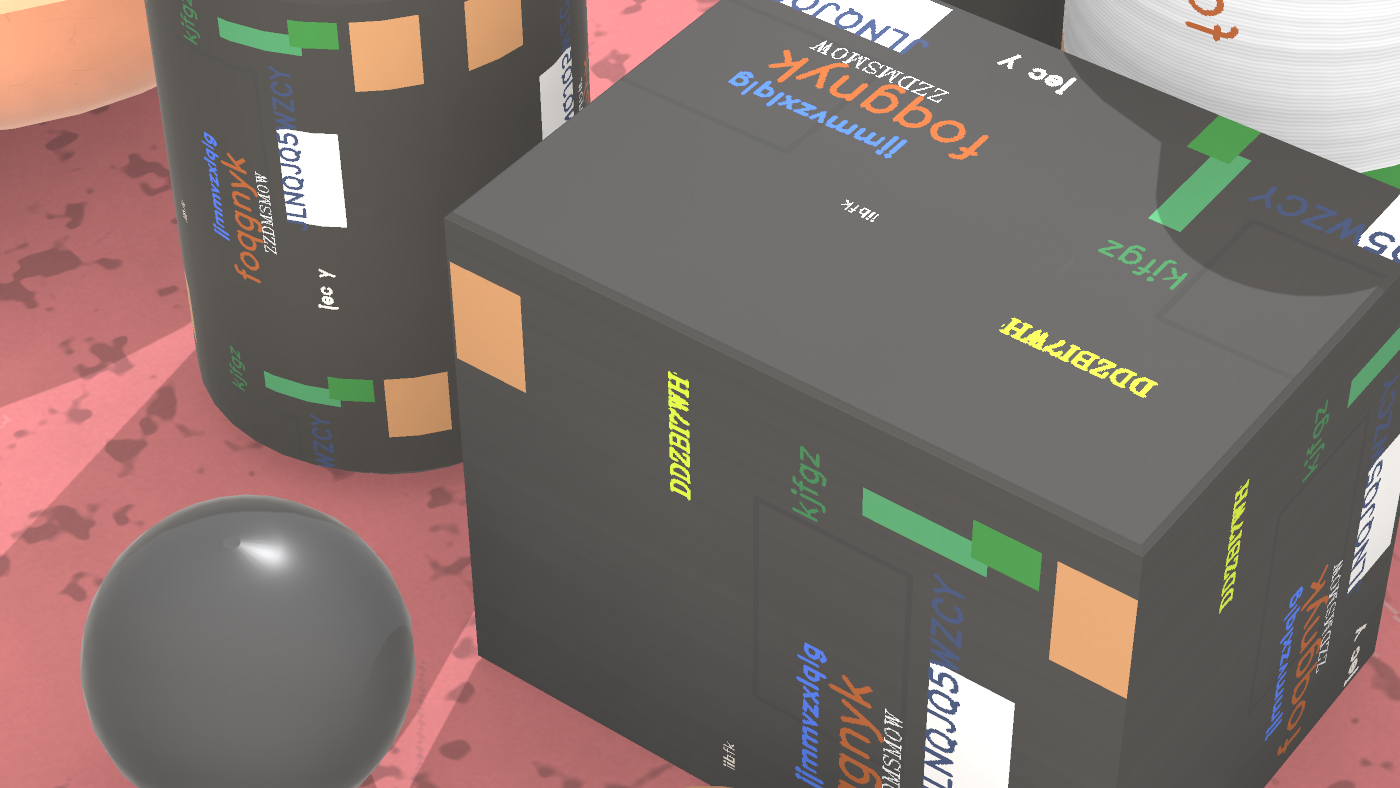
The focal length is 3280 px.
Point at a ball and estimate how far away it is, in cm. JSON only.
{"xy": [247, 651], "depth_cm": 40.2}
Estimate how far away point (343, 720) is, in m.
0.408
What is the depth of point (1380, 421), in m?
0.408
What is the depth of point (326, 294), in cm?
45.0
